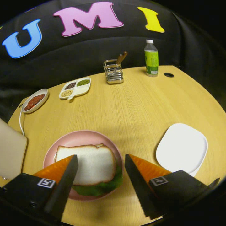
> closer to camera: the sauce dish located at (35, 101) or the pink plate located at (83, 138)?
the pink plate
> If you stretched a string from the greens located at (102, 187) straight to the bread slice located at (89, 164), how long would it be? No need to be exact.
6 centimetres
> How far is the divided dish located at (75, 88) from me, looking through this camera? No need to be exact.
47 centimetres
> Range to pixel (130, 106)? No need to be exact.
34 centimetres
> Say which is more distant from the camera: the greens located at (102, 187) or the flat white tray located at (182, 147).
the flat white tray
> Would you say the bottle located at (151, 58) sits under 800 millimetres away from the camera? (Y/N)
Y
